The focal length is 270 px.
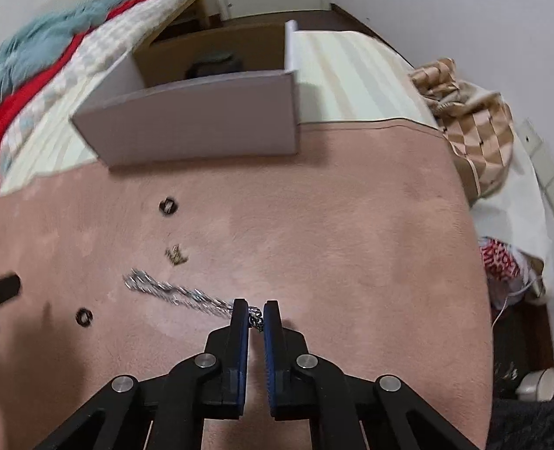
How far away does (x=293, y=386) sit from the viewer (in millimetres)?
66

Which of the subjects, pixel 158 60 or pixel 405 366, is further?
pixel 158 60

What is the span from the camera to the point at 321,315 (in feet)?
0.454

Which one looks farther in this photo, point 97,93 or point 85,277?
point 97,93

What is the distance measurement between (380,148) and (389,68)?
0.160m

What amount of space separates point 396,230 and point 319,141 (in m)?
0.094

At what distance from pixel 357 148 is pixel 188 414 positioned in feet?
0.666

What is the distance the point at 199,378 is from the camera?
6.4 cm

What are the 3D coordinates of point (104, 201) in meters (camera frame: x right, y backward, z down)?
(-0.147, -0.196, -0.022)

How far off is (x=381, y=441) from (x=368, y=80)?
0.310 metres

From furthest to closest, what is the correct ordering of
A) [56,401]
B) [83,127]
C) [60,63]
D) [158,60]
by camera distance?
[60,63], [158,60], [83,127], [56,401]

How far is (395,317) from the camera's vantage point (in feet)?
0.438

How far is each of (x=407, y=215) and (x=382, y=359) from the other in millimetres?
94

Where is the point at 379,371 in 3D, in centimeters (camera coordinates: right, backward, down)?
(5.5, -11.9, 7.6)

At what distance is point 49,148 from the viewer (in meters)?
0.266

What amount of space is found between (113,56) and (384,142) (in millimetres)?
705

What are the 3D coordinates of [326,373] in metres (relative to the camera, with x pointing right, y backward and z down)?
(0.015, -0.068, 0.042)

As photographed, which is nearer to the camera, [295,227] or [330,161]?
[295,227]

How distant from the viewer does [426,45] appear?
32.39 inches

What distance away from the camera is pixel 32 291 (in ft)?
0.510

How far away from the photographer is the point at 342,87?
25.0 cm

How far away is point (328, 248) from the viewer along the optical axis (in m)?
0.159

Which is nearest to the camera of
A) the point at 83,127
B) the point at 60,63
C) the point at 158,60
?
the point at 83,127
